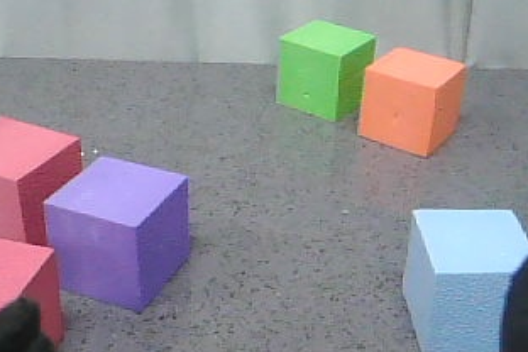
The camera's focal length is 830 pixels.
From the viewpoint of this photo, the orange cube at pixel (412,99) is 63.3 cm away.
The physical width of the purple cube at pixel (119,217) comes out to 8.9 cm.
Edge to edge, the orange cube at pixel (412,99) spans 8.2 cm.
